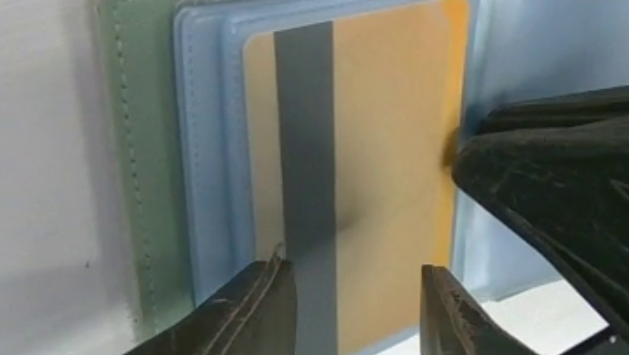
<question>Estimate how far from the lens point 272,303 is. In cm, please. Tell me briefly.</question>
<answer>Depth: 12.3 cm.</answer>
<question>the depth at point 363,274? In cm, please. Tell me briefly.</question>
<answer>Maybe 18.1 cm.</answer>
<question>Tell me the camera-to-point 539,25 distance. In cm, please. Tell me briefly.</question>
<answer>Around 17.8 cm.</answer>
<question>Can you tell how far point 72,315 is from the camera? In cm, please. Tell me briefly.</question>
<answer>That's 15.4 cm.</answer>
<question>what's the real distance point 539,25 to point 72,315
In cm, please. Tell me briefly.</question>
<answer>About 12.3 cm apart.</answer>
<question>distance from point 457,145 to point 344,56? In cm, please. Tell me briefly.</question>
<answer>Around 4.3 cm.</answer>
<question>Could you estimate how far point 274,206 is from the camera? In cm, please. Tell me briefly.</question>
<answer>Point 274,206 sits about 16.0 cm away.</answer>
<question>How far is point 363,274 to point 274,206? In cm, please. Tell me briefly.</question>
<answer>Straight line: 3.4 cm.</answer>
